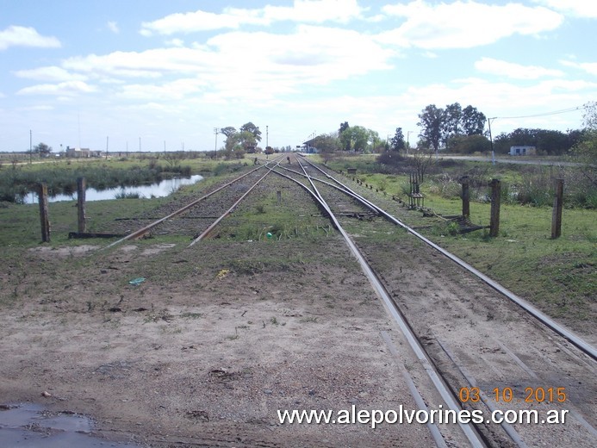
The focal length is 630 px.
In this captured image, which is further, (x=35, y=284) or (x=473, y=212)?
(x=473, y=212)

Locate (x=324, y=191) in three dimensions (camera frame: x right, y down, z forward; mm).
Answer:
(1302, -1627, 31828)

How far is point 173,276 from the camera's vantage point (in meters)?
10.7

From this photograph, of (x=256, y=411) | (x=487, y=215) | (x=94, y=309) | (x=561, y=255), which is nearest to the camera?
(x=256, y=411)

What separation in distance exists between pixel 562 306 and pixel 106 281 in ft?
23.1

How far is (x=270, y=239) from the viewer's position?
15625mm

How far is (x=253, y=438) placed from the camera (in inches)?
195

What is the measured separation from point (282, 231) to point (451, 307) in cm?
845

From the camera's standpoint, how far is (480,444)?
4.80 metres

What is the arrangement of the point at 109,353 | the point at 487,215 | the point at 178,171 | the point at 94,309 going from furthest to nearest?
the point at 178,171 > the point at 487,215 > the point at 94,309 > the point at 109,353

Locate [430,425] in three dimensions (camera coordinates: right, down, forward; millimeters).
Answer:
(1071, 1634, 5133)

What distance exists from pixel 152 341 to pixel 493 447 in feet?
13.2

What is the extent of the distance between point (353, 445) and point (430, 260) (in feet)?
26.2

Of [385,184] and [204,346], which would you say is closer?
[204,346]

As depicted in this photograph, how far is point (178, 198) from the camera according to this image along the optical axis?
29.3 meters

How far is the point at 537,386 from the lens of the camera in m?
5.90

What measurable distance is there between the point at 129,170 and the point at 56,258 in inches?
2008

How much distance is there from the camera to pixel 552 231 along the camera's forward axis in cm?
1520

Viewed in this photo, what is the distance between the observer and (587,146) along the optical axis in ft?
88.9

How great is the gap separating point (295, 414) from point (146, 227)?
41.8 ft

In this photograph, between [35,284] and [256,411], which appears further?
[35,284]

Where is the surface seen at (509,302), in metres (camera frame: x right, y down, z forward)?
(3.02, 1.13, 9.05)

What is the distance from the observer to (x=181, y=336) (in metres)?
7.47
